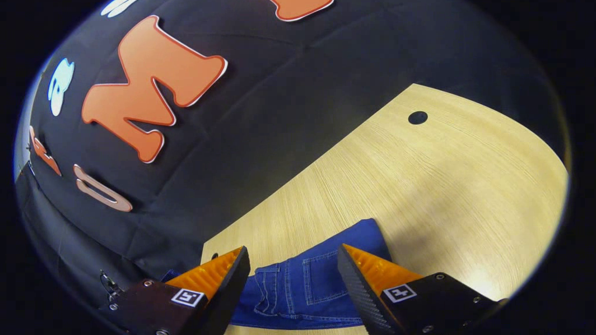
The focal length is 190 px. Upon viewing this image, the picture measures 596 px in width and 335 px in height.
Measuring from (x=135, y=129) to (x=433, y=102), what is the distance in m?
0.78

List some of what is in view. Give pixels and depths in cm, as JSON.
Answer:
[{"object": "table", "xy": [437, 189], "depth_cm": 26.6}]

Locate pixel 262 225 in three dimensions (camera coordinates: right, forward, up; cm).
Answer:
(-10.9, 54.4, -20.3)

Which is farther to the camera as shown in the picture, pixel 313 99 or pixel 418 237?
pixel 313 99

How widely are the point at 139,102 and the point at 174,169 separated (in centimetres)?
23.6

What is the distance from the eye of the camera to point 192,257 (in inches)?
27.05

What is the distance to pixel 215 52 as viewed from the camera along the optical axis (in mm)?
290

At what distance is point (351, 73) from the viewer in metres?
0.42

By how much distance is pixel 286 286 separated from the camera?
28.9 centimetres

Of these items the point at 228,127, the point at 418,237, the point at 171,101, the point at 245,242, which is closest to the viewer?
the point at 418,237

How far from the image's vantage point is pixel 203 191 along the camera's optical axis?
0.52 m

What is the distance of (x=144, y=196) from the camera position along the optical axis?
456 millimetres

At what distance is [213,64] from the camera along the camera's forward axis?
30.7 centimetres

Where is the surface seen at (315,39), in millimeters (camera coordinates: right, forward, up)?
(47, 333, 336)

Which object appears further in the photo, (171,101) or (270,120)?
(270,120)

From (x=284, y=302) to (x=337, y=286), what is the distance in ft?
0.39

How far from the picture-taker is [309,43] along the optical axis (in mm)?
338

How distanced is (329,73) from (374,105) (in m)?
0.19
